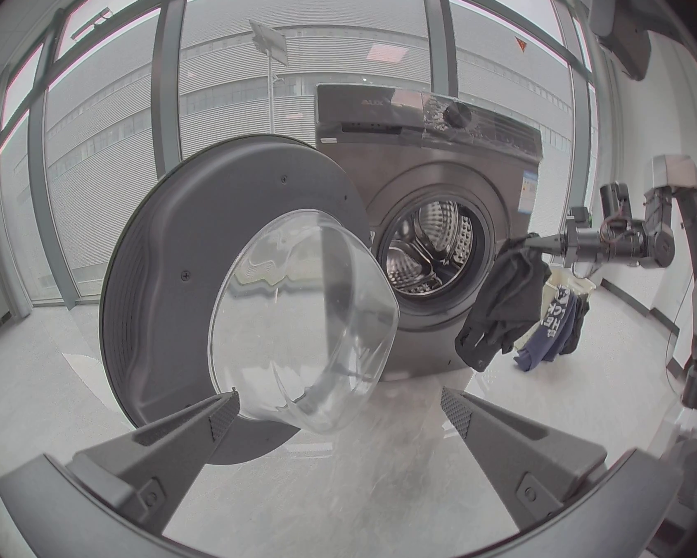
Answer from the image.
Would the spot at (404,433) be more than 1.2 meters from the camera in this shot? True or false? false
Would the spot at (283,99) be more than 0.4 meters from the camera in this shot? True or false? true
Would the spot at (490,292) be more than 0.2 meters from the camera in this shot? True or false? true
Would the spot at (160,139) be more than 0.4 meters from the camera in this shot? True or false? true
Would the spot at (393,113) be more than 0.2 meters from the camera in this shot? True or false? true
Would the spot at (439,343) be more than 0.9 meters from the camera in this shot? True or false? false
